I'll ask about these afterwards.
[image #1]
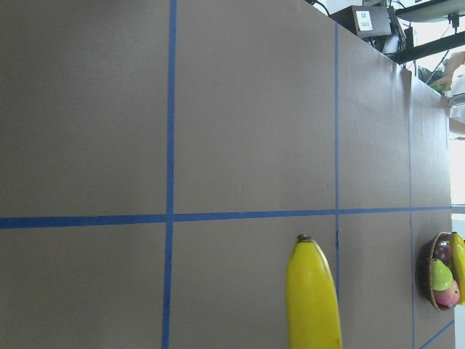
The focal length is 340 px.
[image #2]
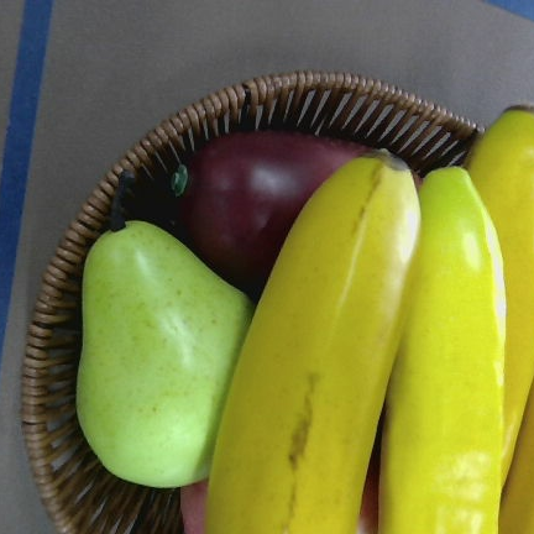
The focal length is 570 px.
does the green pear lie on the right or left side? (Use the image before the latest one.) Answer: right
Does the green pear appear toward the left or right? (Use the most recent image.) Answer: left
